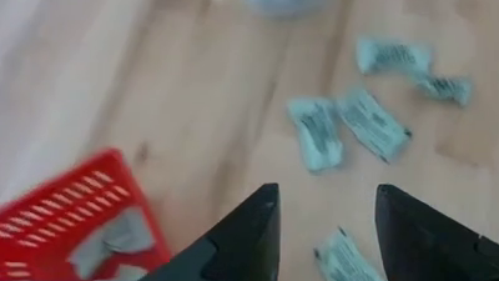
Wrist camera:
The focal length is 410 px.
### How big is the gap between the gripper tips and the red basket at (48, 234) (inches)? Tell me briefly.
roughly 9.9 in

